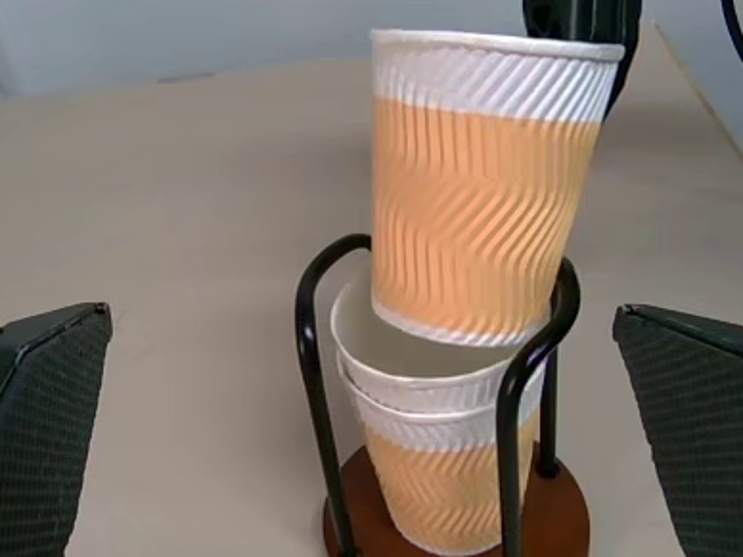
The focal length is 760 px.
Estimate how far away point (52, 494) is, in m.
0.08
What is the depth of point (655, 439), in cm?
9.4
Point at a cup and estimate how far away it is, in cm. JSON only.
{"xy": [485, 119], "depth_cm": 19.2}
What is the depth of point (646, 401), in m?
0.10
